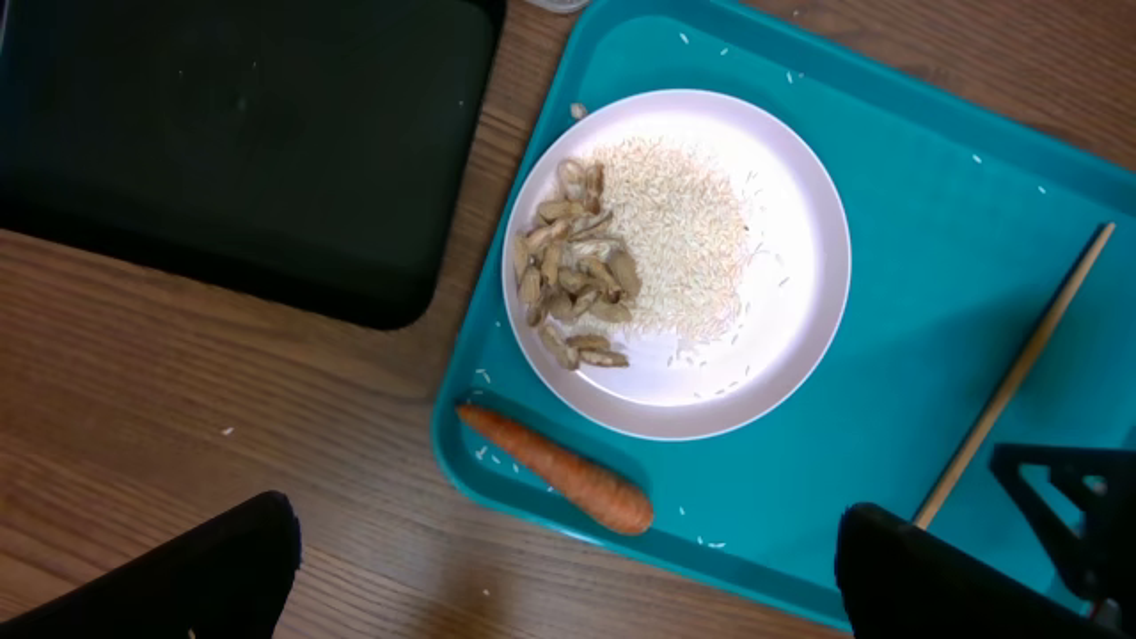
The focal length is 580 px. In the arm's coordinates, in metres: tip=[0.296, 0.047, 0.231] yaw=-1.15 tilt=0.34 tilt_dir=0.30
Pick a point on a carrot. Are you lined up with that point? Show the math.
Carrot: at (606, 496)
Going straight down, the gripper lands at: (550, 334)
Gap right in the picture ≈ 0.032 m
Gap up in the picture ≈ -0.088 m
Picture right, in the arm's axes = (cos(yaw), sin(yaw)) = (cos(-1.15), sin(-1.15)) = (0.408, -0.913)
Picture up, in the arm's axes = (-sin(yaw), cos(yaw)) = (0.913, 0.408)
Move = gap right * picture right + gap up * picture up = 0.032 * (0.408, -0.913) + (-0.088) * (0.913, 0.408) = (-0.067, -0.065) m
Goal = tip + move = (0.296, 0.047) + (-0.067, -0.065) = (0.229, -0.018) m
Length of the move = sqrt((-0.067)^2 + (-0.065)^2) = 0.093 m
Lined up (within 0.02 m)? 0.093 >= 0.02, so no
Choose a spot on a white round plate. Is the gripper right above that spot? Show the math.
White round plate: at (696, 389)
Going straight down, the gripper lands at: (550, 334)
Gap right in the picture ≈ 0.086 m
Gap up in the picture ≈ -0.032 m
Picture right, in the arm's axes = (cos(yaw), sin(yaw)) = (cos(-1.15), sin(-1.15)) = (0.408, -0.913)
Picture up, in the arm's axes = (-sin(yaw), cos(yaw)) = (0.913, 0.408)
Move = gap right * picture right + gap up * picture up = 0.086 * (0.408, -0.913) + (-0.032) * (0.913, 0.408) = (0.006, -0.092) m
Goal = tip + move = (0.296, 0.047) + (0.006, -0.092) = (0.302, -0.045) m
Length of the move = sqrt(0.006^2 + (-0.092)^2) = 0.092 m
Lined up (within 0.02 m)? 0.092 >= 0.02, so no
